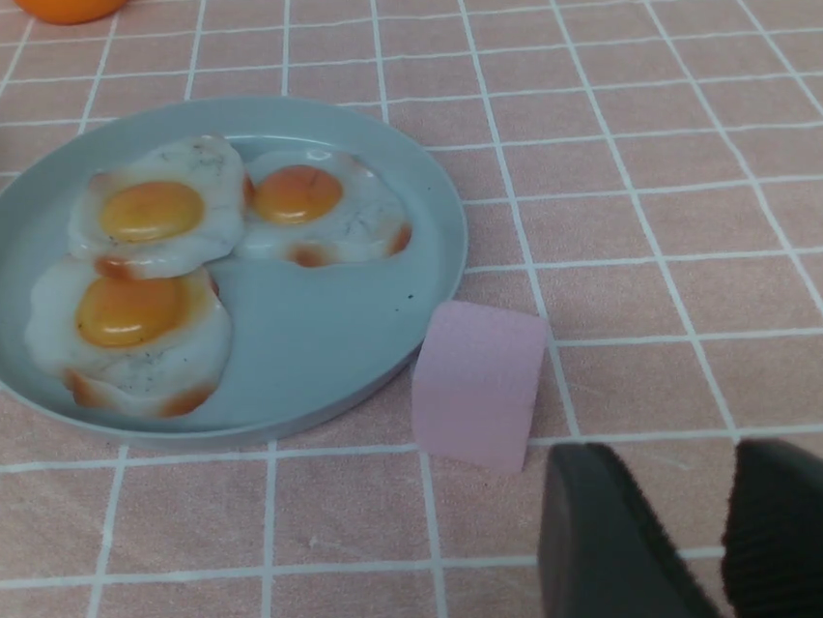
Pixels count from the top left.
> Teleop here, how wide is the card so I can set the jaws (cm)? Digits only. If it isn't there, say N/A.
N/A
> Where in the image do you see the small pink block, and how far from the camera (in cm)? If it isn't there, say N/A.
(478, 383), 24.8 cm
